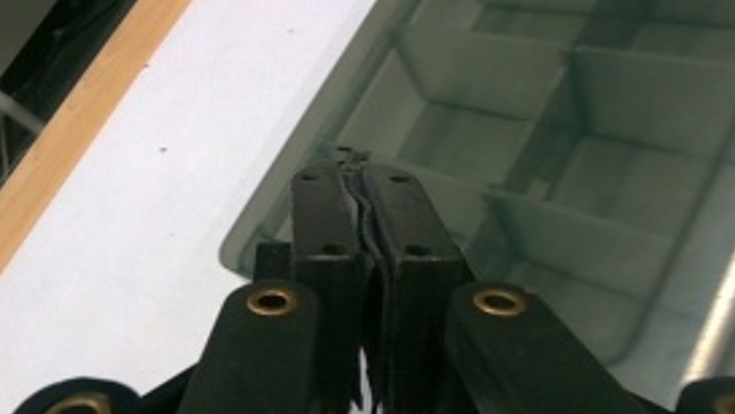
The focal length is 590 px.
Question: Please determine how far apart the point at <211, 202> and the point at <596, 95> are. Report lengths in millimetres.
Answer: Around 163 mm, point to point.

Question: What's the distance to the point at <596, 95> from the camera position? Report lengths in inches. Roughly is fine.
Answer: Approximately 7 in.

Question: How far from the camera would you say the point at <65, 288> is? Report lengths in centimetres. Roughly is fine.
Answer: Estimated at 27 cm.

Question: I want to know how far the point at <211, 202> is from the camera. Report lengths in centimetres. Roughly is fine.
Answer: The point at <211, 202> sits about 26 cm away.

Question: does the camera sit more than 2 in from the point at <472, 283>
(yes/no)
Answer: yes

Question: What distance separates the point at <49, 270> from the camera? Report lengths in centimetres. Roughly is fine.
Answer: About 29 cm.

